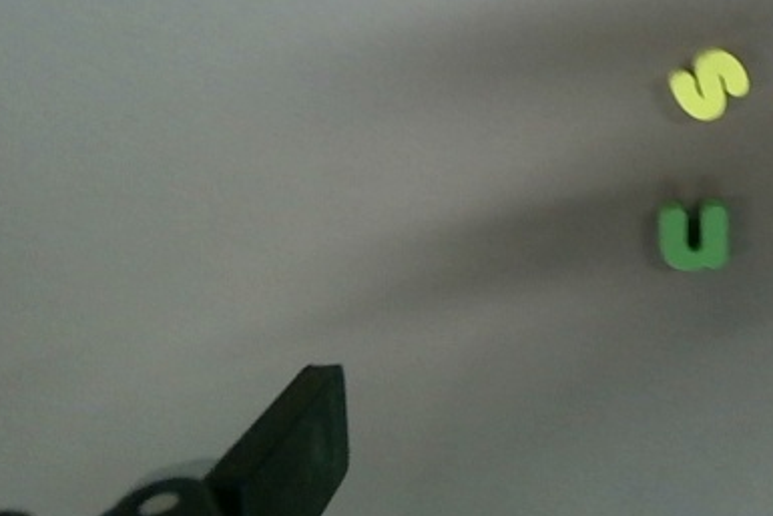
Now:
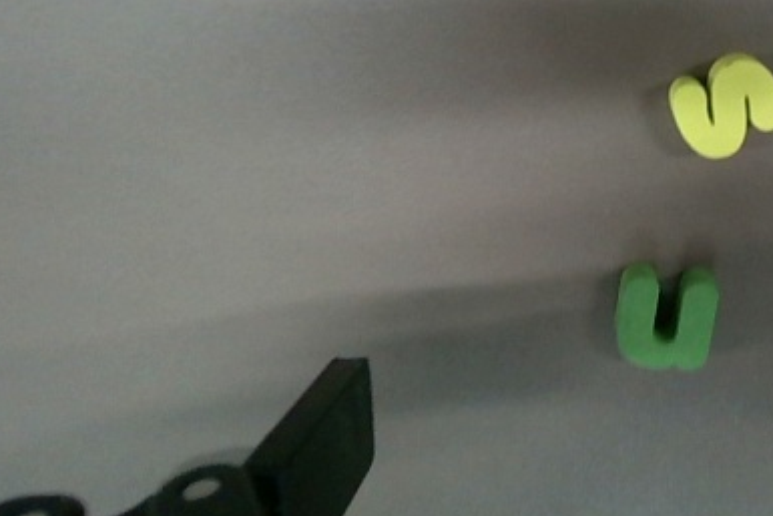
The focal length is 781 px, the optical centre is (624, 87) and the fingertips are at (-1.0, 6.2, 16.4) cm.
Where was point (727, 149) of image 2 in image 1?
[716, 113]
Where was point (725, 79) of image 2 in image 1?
[705, 67]
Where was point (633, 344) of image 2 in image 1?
[674, 255]
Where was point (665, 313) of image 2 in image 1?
[693, 233]
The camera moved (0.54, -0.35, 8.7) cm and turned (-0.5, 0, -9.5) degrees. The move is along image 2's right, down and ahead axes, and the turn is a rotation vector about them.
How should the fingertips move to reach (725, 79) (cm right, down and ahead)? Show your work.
In image 1: (705, 67)
Lens distortion: small
Without the rotation = (705, 67) rotated by (0.5, 0, 9.5) degrees = (708, 74)
Disparity in x = 708 − 725 = -17 px
Pixels from centre = 708 − 624 = 84 px
Depth = (focal length × move right − pixels from centre × move ahead) / disparity = (781 × 0.54 − 84 × 8.7) / (-17) = (421.74 − 730.8) / (-17) = -309.06 / (-17) = 18.2 cm
Right of the camera = (x − centre x) × depth / focal length = (725 − 624) × 18.2 / 781 = 2.4 cm
Down from the camera = (y − centre y) × depth / focal length = (79 − 87) × 18.2 / 781 = -0.2 cm
Offset = (right, down, depth) − fingertips = (2.4, -0.2, 18.2) − (-1.0, 6.2, 16.4) = (3.4, -6.4, 1.8) cm
Would closing now pinch that exact spot? no
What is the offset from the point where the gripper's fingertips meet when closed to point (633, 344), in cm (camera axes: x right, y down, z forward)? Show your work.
In image 1: (674, 255)
Lens distortion: small
Without the rotation = (674, 255) rotated by (0.5, 0, 9.5) degrees = (646, 254)
Disparity in y = 254 − 344 = -90 px
Pixels from centre = 254 − 87 = 167 px
Depth = (focal length × move down − pixels from centre × move ahead) / disparity = (781 × (-0.35) − 167 × 8.7) / (-90) = (-273.35 − 1452.9) / (-90) = -1726.25 / (-90) = 19.2 cm
Right of the camera = (x − centre x) × depth / focal length = (633 − 624) × 19.2 / 781 = 0.2 cm
Down from the camera = (y − centre y) × depth / focal length = (344 − 87) × 19.2 / 781 = 6.3 cm
Offset = (right, down, depth) − fingertips = (0.2, 6.3, 19.2) − (-1.0, 6.2, 16.4) = (1.2, 0.1, 2.8) cm
Would closing now pinch that exact spot? no
